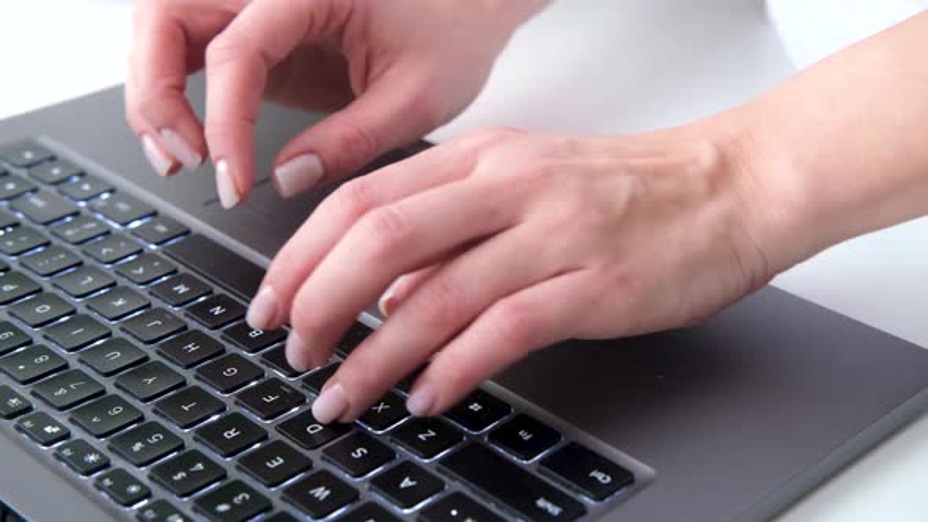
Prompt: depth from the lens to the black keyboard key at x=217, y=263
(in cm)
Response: It's 70.3 cm away.

